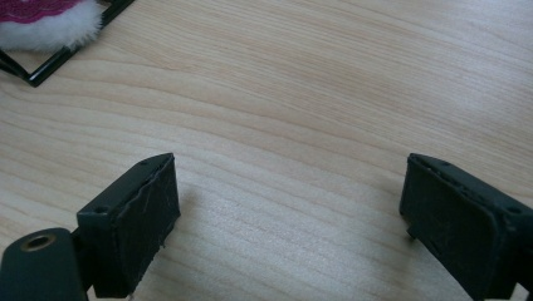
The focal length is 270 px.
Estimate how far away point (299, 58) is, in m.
0.137
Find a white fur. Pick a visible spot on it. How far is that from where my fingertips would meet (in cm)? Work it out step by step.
Where the fingertips would meet: pixel (287, 166), depth: about 11.2 cm
White fur: pixel (69, 29), depth: about 13.1 cm
Ahead = object depth - fingertip depth = 13.1 - 11.2 = 1.9 cm
Right of the fingertips: about -10.3 cm
Down from the fingertips: about -6.5 cm
Distance = sqrt(ahead^2 + right^2 + down^2) = sqrt(1.9^2 + (-10.3)^2 + (-6.5)^2) = 12.3 cm
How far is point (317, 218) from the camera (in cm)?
9.8
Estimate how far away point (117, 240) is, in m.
0.058
